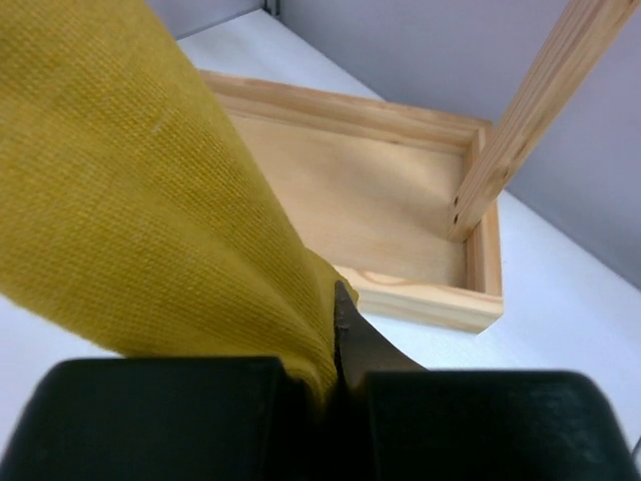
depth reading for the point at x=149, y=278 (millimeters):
61
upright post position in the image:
x=522, y=121
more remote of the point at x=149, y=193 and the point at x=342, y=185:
point at x=342, y=185
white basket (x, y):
Not found.
